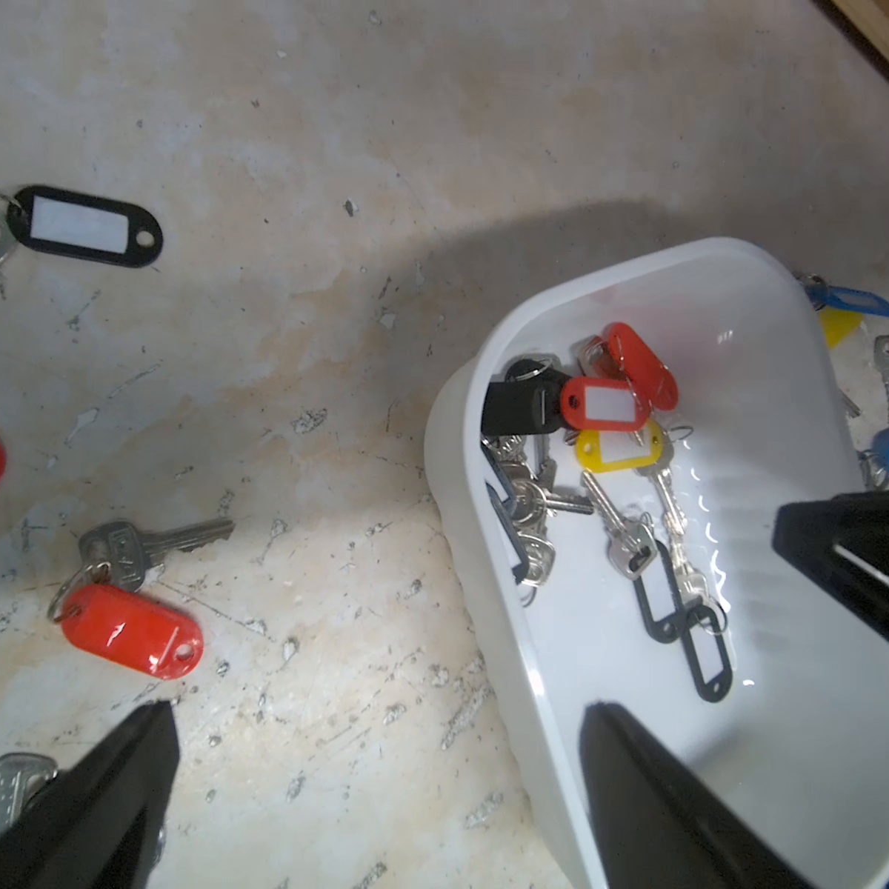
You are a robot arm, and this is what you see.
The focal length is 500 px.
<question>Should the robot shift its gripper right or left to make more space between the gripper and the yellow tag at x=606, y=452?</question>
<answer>Left.</answer>
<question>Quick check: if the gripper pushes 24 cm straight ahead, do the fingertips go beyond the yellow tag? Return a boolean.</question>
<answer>True</answer>
